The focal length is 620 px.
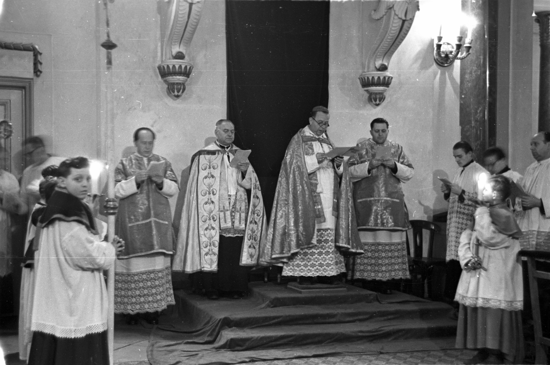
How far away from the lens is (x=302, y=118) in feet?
20.4

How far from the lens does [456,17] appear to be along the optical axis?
5.63m

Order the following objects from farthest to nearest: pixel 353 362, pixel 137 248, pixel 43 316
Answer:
pixel 137 248 > pixel 353 362 > pixel 43 316

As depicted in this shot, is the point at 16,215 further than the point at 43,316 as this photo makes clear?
Yes

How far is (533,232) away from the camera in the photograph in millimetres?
5066

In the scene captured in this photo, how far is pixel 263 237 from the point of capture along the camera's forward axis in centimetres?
595

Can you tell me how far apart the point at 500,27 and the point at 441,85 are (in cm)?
72

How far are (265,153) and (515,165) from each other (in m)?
2.35

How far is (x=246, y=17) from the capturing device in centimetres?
592

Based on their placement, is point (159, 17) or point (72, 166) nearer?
point (72, 166)

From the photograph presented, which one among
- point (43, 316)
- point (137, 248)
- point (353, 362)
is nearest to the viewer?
point (43, 316)

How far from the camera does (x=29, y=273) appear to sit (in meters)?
4.43

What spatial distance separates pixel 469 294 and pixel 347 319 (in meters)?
1.24

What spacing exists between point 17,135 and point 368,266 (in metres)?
3.46

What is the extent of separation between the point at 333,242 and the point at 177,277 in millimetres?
1659

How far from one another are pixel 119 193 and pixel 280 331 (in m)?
1.87

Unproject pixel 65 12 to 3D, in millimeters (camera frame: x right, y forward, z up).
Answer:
(-1613, 4793, 1312)

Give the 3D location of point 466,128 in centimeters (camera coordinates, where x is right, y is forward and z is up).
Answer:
(176, 573, 49)

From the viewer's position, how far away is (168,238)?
5.72 m

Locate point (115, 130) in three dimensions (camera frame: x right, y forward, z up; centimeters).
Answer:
(-146, 567, 47)

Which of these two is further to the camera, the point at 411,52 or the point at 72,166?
the point at 411,52

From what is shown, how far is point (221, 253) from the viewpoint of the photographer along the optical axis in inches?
234

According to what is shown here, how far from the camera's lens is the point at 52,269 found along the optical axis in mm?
3617
